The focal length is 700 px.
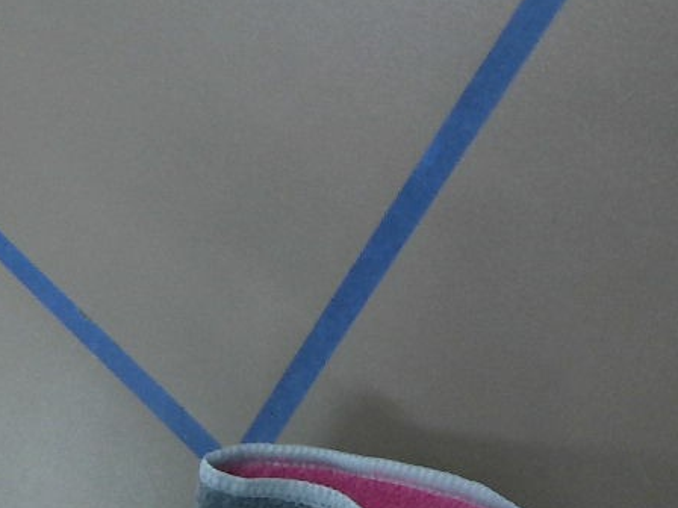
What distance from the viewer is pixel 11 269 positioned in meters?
0.28

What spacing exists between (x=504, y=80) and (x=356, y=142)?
0.156 feet

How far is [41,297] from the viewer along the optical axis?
0.28 m

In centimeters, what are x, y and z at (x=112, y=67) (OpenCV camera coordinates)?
(-8.2, -6.8, 25.6)

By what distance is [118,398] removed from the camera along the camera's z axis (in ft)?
0.85

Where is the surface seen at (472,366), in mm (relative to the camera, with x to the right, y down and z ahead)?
(39, 33, 200)

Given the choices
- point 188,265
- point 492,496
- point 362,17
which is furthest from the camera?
point 188,265

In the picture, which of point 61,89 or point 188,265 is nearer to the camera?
point 188,265

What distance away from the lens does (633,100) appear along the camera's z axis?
18.0cm

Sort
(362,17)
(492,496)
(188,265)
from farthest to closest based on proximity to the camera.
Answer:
(188,265)
(362,17)
(492,496)

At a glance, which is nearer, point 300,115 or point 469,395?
point 469,395

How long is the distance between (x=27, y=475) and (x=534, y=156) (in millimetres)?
232

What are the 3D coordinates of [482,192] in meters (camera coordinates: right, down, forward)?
(0.041, -0.017, 0.198)

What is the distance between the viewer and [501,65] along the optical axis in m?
0.20

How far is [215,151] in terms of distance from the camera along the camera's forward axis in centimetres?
23.7

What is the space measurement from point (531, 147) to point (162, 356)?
0.14 metres

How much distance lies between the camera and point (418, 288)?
20.7 centimetres

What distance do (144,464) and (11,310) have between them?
8.6cm

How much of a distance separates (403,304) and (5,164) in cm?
17.6

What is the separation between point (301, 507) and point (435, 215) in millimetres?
92

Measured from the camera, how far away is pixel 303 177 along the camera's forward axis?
0.732 ft

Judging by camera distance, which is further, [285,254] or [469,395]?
[285,254]

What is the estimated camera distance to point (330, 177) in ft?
0.72
